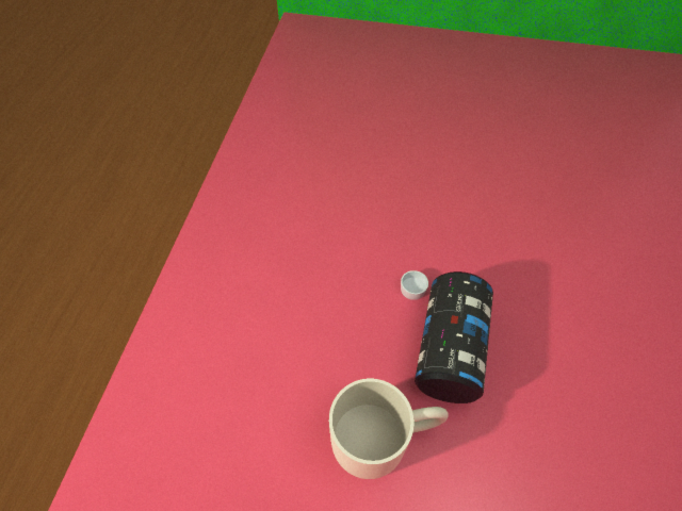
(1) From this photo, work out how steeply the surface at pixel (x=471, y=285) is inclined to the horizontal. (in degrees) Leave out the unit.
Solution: 9
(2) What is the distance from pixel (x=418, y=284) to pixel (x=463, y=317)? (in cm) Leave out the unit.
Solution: 10.2
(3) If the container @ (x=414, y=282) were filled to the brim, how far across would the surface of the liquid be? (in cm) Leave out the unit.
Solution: 2.9
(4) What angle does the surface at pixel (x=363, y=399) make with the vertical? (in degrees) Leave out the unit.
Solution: 1
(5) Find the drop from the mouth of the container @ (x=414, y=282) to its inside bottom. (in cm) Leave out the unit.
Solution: 1.2
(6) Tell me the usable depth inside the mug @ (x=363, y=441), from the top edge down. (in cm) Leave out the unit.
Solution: 6.5
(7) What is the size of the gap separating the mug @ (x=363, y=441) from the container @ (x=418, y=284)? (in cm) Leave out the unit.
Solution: 12.8
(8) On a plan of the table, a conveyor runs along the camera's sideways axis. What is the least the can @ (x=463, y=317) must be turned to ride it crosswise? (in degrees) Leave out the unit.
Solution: 15
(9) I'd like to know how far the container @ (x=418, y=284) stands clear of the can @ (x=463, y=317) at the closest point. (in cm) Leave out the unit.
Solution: 0.8
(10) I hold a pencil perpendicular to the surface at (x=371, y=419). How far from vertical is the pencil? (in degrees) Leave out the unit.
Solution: 0
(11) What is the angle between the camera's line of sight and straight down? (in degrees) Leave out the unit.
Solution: 34
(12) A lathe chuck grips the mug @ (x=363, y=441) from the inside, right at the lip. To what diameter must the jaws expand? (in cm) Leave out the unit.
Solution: 6.8
